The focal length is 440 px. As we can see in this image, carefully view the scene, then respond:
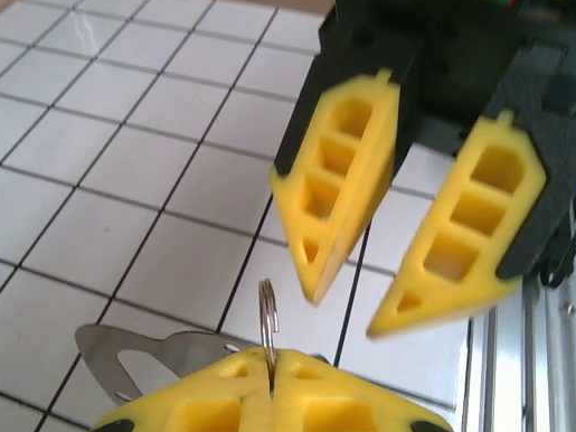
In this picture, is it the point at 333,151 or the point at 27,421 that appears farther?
the point at 27,421

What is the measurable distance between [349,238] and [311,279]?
0.021 m

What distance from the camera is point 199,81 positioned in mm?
554

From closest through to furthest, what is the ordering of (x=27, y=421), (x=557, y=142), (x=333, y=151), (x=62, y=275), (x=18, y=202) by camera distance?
(x=557, y=142) < (x=333, y=151) < (x=27, y=421) < (x=62, y=275) < (x=18, y=202)

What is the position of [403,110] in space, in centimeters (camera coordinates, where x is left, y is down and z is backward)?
(-3.4, -3.1, -13.2)

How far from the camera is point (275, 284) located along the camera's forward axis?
394 millimetres

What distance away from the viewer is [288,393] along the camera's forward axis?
0.237 feet

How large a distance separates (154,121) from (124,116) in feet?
0.127

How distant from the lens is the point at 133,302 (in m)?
0.379

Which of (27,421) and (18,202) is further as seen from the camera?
(18,202)

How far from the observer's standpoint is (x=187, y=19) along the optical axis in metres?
0.634

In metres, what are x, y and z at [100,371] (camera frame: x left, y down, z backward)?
(0.148, 0.122, -0.339)

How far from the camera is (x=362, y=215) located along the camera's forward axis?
0.456 feet

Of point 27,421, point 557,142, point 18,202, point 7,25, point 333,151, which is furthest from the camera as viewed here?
point 7,25

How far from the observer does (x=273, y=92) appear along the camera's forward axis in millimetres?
545

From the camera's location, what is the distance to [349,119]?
128 mm

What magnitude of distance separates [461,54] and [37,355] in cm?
37.4

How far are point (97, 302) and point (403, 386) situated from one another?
0.263 m

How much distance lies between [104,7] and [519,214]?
28.01 inches

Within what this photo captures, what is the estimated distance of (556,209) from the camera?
10.5 cm

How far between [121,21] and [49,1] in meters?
0.138

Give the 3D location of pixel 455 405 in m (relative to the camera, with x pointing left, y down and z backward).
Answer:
(-0.127, 0.144, -0.342)

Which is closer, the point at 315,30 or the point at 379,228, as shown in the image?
the point at 379,228
